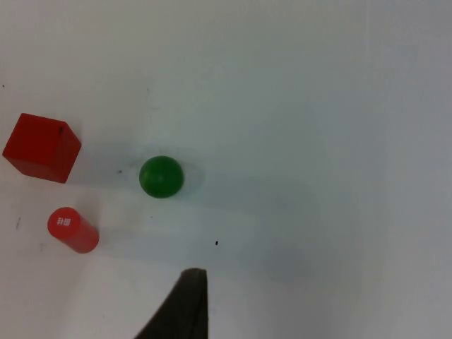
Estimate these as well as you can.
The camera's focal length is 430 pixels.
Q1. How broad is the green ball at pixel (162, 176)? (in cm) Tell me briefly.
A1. Probably around 4.2 centimeters.

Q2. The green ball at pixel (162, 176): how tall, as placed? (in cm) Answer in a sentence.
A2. I'd say 4.0 centimeters.

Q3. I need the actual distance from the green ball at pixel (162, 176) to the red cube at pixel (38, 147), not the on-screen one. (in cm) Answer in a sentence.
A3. That's roughly 12.3 centimeters.

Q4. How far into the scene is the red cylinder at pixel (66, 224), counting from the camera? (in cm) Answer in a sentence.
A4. The red cylinder at pixel (66, 224) sits about 37.8 centimeters away.

